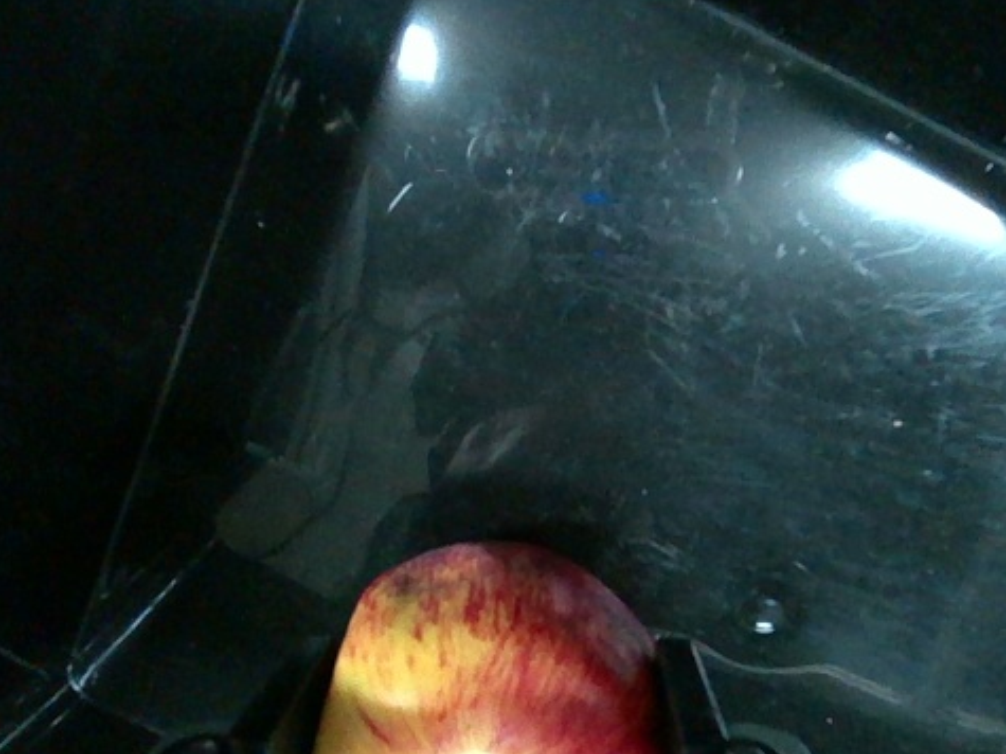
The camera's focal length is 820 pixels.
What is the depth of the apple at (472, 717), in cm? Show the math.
True span: about 5.5 cm
Edges: (322, 717), (657, 717)
Span in pixels = 657 - 322 = 335 px
Distance from the camera = focal length * true span / span in pixels = 820 * 5.5 / 335 = 13.5 cm
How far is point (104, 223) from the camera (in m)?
0.145
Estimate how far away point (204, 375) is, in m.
0.192
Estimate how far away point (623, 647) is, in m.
0.143
